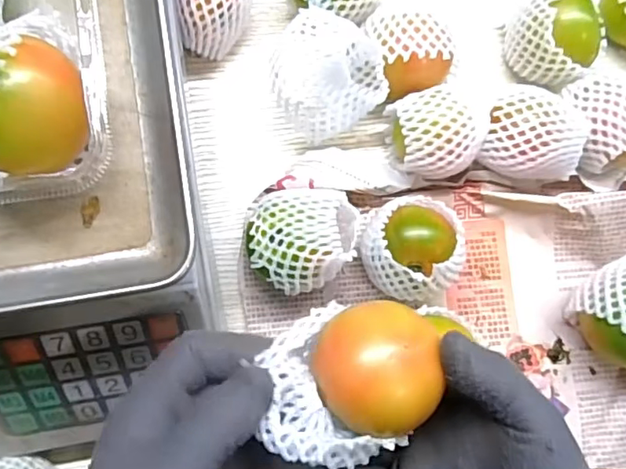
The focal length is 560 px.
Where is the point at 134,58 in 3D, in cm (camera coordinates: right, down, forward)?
(-8.7, -8.6, 26.9)

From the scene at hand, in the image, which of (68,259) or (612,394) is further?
(612,394)

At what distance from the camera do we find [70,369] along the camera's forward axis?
0.299 metres

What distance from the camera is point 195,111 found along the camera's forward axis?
38.3 centimetres

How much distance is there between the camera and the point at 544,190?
0.393 meters

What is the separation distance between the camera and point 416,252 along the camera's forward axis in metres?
0.333

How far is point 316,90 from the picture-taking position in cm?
33.9

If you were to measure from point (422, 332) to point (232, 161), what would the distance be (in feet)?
0.658

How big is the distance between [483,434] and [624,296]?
0.141 meters

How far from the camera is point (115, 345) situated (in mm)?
295

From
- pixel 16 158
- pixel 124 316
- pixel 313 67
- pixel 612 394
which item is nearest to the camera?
pixel 16 158

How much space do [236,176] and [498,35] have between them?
21.3 centimetres

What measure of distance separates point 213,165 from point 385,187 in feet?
0.389

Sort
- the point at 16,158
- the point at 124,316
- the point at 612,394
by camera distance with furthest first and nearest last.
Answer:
1. the point at 612,394
2. the point at 124,316
3. the point at 16,158

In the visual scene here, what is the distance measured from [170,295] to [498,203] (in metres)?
0.227

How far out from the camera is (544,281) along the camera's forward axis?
38.7 centimetres

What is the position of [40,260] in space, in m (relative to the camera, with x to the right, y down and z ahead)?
(-0.126, 0.012, 0.258)

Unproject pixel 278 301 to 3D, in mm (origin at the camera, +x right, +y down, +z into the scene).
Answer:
(-23, 45, 374)

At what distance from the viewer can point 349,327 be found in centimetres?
25.1

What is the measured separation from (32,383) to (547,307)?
0.323 m

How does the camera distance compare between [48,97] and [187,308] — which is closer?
[48,97]

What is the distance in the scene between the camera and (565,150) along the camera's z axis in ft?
1.153

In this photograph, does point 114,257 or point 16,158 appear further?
point 114,257
